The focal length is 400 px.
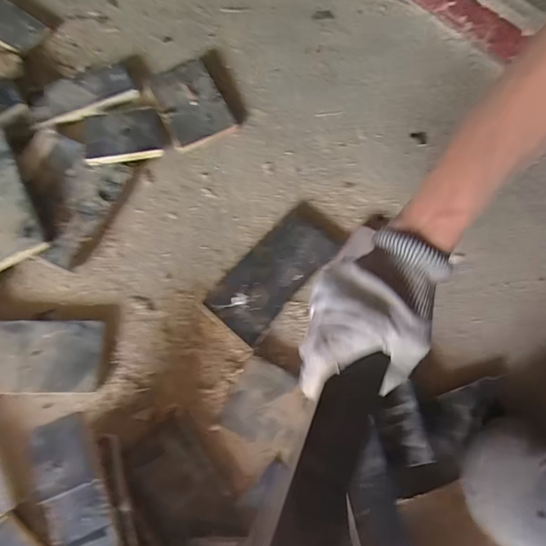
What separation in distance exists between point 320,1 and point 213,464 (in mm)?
708

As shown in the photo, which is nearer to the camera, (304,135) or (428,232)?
(428,232)

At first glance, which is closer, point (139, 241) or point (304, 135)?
point (139, 241)

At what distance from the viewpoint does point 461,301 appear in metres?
0.51

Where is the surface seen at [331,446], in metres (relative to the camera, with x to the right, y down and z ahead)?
(0.063, 0.186, 0.429)

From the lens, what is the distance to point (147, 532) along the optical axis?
15.83 inches

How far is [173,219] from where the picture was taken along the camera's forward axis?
528 mm

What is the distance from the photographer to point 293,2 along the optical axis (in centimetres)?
64.0

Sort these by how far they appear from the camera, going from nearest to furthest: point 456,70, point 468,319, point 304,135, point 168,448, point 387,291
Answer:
point 387,291 < point 168,448 < point 468,319 < point 304,135 < point 456,70

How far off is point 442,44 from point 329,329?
1.926 ft

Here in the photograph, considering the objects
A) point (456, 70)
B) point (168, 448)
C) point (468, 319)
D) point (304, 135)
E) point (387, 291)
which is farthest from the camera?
point (456, 70)

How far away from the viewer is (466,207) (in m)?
0.33

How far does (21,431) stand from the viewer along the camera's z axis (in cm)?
44.1

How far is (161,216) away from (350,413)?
341mm

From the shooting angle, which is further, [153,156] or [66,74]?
[66,74]

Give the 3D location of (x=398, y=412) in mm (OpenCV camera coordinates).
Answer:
(137, 153, 435)

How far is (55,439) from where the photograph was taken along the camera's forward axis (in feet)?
1.22

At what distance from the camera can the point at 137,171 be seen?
532 mm

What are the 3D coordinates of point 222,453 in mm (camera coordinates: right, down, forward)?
(-56, 197, 435)

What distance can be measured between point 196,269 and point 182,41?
36.6cm

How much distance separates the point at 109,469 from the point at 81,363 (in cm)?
12.6

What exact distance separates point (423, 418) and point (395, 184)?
306 millimetres

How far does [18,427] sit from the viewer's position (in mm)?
442
